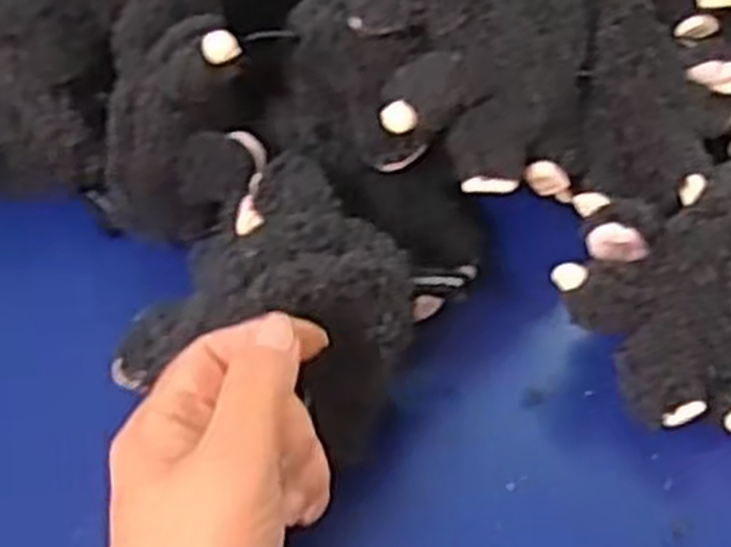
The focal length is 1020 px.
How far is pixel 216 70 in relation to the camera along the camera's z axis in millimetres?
454

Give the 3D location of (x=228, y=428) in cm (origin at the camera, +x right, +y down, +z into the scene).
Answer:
(-4.4, 5.0, 34.0)

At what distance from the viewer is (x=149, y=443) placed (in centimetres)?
34.9

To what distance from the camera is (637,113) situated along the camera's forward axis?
0.455m

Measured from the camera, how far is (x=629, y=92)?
0.456 m

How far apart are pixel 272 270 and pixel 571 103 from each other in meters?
0.158

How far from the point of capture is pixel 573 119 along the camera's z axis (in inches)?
18.16

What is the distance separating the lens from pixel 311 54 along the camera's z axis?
1.561 ft

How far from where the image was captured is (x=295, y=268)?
40.7cm

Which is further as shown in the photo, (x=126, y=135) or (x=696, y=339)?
(x=126, y=135)

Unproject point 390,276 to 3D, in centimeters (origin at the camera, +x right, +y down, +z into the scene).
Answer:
(1.0, 0.1, 41.1)

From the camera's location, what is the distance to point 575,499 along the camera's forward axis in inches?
16.18

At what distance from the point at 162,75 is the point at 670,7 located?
0.784ft

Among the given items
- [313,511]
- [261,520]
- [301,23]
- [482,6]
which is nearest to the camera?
[261,520]

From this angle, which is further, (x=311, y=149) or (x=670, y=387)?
(x=311, y=149)

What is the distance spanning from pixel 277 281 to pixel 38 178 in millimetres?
175

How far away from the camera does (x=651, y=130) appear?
45.1 centimetres

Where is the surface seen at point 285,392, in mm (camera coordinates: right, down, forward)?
(-26, 40, 350)

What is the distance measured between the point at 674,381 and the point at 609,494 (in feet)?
0.173

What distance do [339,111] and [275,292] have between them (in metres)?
0.117

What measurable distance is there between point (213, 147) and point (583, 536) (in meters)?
0.232

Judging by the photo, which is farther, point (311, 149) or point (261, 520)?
point (311, 149)

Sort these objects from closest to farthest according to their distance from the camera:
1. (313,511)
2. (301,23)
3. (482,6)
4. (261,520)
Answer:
(261,520) → (313,511) → (482,6) → (301,23)
